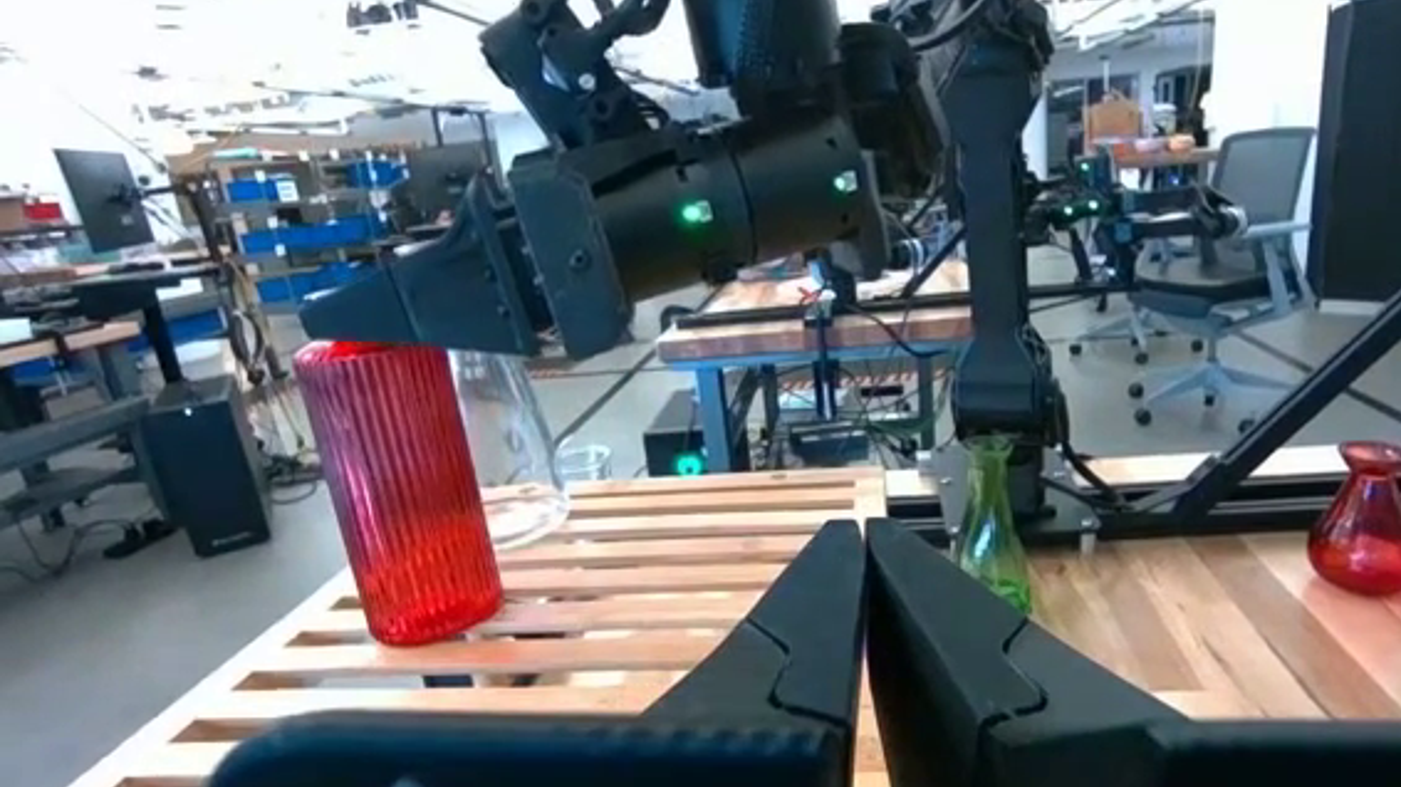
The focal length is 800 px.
For someone standing across from the camera and looking straight back at it, is the ribbed red vase at (377, 387) to the right or left of the green vase at (986, 548)? right
If the ribbed red vase at (377, 387) must leave the photo by the nearest side, which way does it travel, right or left? left
With x growing to the right, is centre_x minus the green vase at (986, 548)'s x less than zero? yes
If you index the photo as a matrix with rows counted from the top, does the green vase at (986, 548) sit in an earlier row than the ribbed red vase at (377, 387)? no
